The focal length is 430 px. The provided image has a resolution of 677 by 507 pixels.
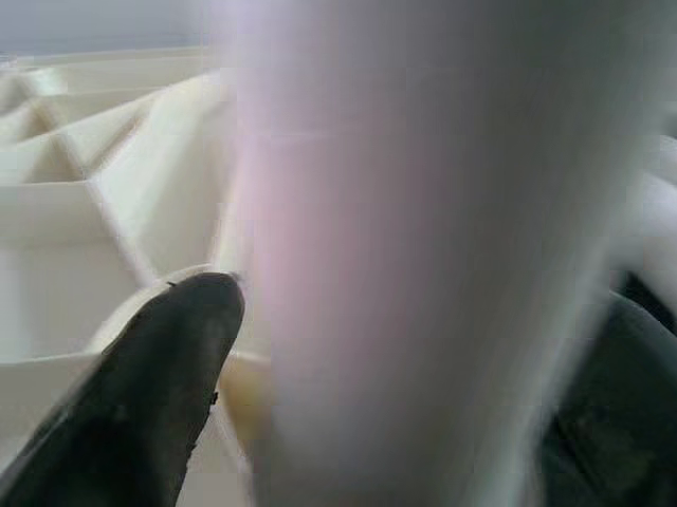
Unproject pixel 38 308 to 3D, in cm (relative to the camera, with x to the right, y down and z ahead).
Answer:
(-12.8, 2.6, 18.2)

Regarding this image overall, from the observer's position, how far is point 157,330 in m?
0.07

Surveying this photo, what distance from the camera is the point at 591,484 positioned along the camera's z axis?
0.07m

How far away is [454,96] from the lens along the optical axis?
0.07m

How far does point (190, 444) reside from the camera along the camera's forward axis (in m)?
0.07

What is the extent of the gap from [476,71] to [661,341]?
0.05 meters

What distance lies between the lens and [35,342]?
16.4 centimetres

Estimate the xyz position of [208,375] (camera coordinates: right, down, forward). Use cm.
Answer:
(-2.4, 2.3, 7.8)

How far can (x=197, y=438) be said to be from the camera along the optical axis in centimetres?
7.7

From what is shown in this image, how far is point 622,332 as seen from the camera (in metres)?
0.07

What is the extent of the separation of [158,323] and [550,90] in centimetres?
8.2

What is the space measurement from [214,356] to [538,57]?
0.263ft

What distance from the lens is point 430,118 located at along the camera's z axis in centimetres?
6.8
